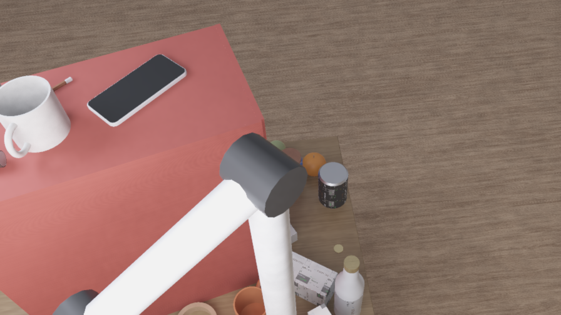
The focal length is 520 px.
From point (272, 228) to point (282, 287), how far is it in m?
0.173

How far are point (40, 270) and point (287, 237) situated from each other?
0.488 metres

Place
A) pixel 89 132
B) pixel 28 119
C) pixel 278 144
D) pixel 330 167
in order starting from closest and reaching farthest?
pixel 28 119 → pixel 89 132 → pixel 330 167 → pixel 278 144

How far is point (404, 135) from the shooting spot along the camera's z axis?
2.265 metres

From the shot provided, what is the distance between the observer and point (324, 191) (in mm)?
1288

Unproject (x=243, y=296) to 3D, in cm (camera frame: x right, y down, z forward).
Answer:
(-8.1, 30.8, 114.6)

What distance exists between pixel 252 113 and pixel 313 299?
532mm

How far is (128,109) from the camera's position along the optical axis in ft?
2.735

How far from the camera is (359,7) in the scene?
9.339 feet

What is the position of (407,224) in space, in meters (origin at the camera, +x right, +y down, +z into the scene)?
(0.487, 0.259, 1.991)

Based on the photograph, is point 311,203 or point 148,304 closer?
point 148,304

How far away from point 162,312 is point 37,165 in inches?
20.80

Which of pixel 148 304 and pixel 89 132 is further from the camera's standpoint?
pixel 89 132

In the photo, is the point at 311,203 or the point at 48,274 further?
the point at 311,203

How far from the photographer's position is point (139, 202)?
2.812 feet

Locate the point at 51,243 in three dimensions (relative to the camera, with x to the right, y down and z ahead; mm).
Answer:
(-379, 142, 857)

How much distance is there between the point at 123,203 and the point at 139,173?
2.92 inches

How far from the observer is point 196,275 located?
1.103m

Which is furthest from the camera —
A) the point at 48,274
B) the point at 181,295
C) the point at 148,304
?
the point at 181,295

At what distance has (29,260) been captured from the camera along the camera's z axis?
87.2 centimetres

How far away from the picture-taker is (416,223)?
1.992 meters

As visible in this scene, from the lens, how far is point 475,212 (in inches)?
78.90

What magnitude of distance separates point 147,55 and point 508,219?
5.194 ft
